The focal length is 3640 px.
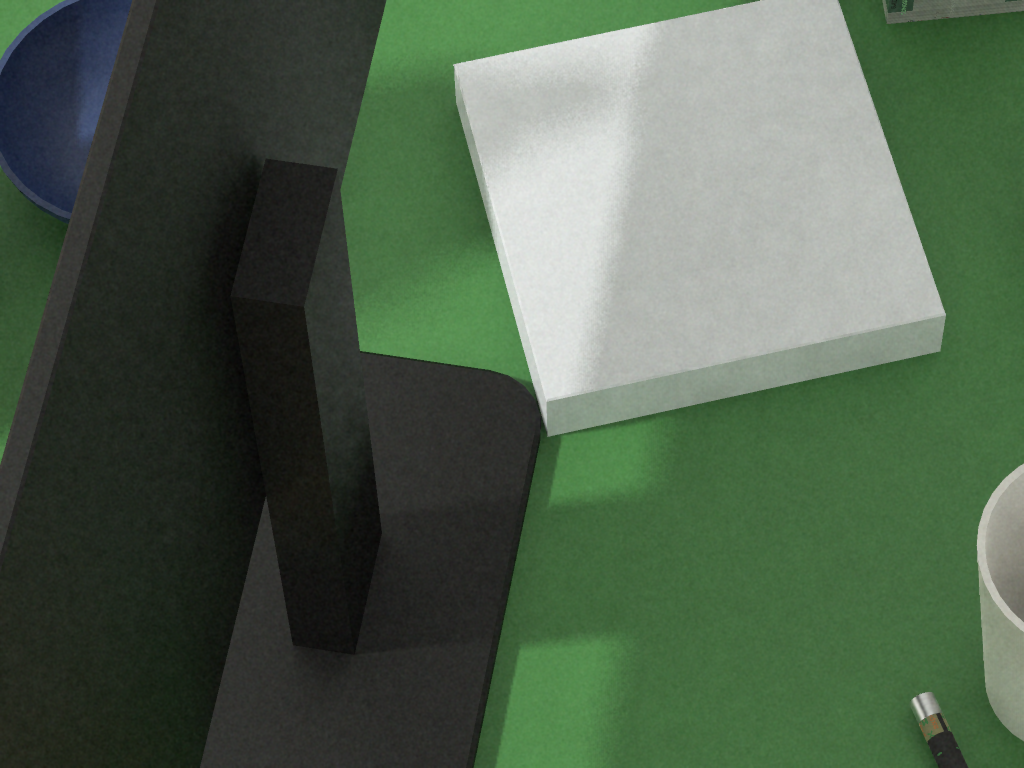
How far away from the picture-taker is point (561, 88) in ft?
5.065

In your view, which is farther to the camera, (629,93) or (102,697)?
(629,93)

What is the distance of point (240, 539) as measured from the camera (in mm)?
1300

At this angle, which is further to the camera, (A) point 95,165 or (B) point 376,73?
(B) point 376,73

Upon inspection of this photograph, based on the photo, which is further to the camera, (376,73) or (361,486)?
(376,73)

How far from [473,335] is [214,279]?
1.140ft

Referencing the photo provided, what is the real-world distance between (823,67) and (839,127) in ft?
0.102

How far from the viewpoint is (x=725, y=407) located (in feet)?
4.926

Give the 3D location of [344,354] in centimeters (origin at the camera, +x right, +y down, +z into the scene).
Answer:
(-6.0, -1.1, 130.3)

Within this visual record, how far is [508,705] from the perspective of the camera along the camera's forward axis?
56.61 inches

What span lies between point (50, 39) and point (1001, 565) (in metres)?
0.477

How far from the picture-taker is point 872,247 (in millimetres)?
1501

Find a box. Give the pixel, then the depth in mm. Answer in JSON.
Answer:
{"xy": [695, 211], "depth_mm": 1512}

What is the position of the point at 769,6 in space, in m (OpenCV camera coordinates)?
(0.111, -0.162, 1.562)

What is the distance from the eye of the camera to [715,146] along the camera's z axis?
5.011 ft

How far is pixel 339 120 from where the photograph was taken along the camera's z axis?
137.9 cm

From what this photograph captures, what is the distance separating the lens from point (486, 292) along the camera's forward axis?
1.531 metres
